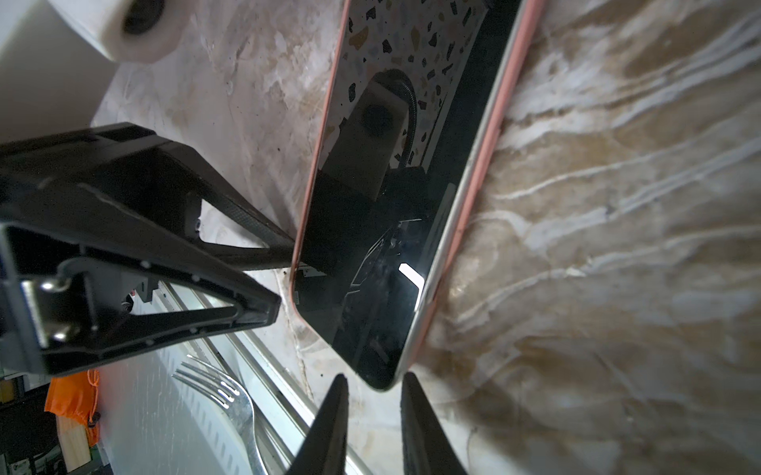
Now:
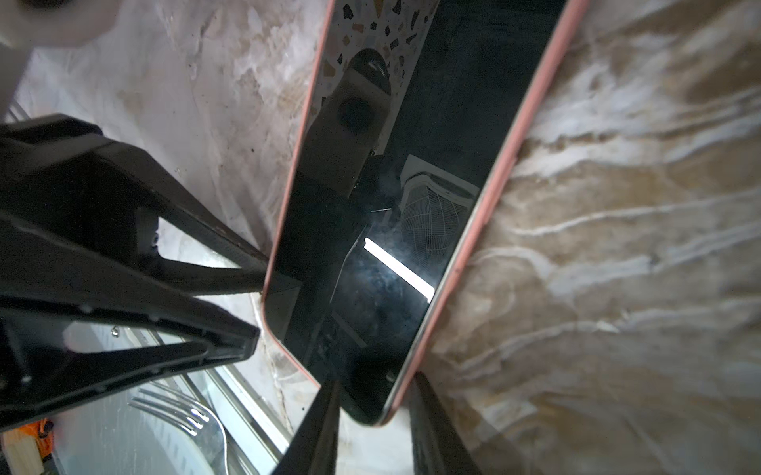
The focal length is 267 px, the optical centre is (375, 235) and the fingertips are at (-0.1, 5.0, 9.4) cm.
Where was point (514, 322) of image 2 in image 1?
[499, 276]
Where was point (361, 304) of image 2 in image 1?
[374, 274]
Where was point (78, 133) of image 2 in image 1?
[142, 135]
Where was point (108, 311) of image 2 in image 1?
[161, 267]
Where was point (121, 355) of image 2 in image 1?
[166, 316]
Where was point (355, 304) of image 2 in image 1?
[369, 276]
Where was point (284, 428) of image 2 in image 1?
[305, 396]
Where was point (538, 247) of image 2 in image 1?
[514, 209]
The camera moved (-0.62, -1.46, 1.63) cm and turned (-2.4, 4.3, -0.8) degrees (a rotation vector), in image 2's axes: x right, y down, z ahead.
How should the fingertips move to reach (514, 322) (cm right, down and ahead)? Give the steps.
Same point in image 1: (499, 276)
Lens distortion: small
Without the rotation = (499, 276) rotated by (2.4, -4.3, 0.8) degrees = (474, 265)
Parallax in y = 265 - 322 = -57 px
Pixels from centre = 265 - 235 = 30 px
Depth = (focal length * move down - pixels from centre * move ahead) / parallax = (267 * (-1.46) - 30 * 1.63) / (-57) = (-389.82 - 48.9) / (-57) = -438.72 / (-57) = 7.7 cm
Right of the camera ≈ 4.0 cm
Down from the camera ≈ 2.3 cm
From the fingertips = (right, down, depth) - fingertips = (4.0, 2.3, 7.7) - (-0.1, 5.0, 9.4) = (4.1, -2.7, -1.7) cm
Between the fingers? no
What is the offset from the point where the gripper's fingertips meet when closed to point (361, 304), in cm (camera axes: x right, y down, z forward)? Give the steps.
Same point in image 1: (374, 274)
Lens distortion: small
Without the rotation = (374, 274) rotated by (2.4, -4.3, 0.8) degrees = (354, 263)
Parallax in y = 263 - 304 = -41 px
Pixels from centre = 263 - 235 = 28 px
Depth = (focal length * move down - pixels from centre * move ahead) / parallax = (267 * (-1.46) - 28 * 1.63) / (-41) = (-389.82 - 45.64) / (-41) = -435.46 / (-41) = 10.6 cm
Right of the camera = (x - centre x) * depth / focal length = (361 - 375) * 10.6 / 267 = -0.6 cm
Down from the camera = (y - centre y) * depth / focal length = (304 - 235) * 10.6 / 267 = 2.7 cm
From the fingertips = (right, down, depth) - fingertips = (-0.6, 2.7, 10.6) - (-0.1, 5.0, 9.4) = (-0.5, -2.3, 1.2) cm
Between the fingers? no
